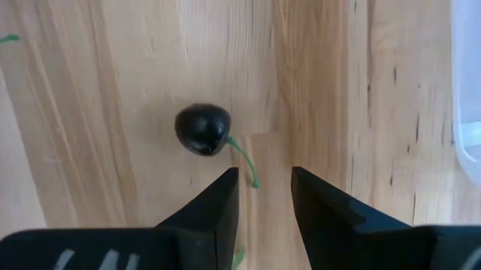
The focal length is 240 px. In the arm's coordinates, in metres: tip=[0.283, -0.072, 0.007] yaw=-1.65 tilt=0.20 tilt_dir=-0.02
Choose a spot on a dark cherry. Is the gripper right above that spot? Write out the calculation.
Dark cherry: at (203, 129)
Going straight down, the gripper lands at: (265, 166)
Offset right in the picture: about -0.029 m
Offset up in the picture: about 0.021 m
Picture right, in the arm's axes = (cos(yaw), sin(yaw)) = (cos(-1.65), sin(-1.65)) = (-0.079, -0.997)
Picture up, in the arm's axes = (-sin(yaw), cos(yaw)) = (0.997, -0.079)
Move = offset right * picture right + offset up * picture up = -0.029 * (-0.079, -0.997) + 0.021 * (0.997, -0.079) = (0.023, 0.027) m
New position = tip + move = (0.283, -0.072) + (0.023, 0.027) = (0.306, -0.045) m
Length of the move = sqrt(0.023^2 + 0.027^2) = 0.035 m
Lined up (within 0.02 m)? 0.035 >= 0.02, so no
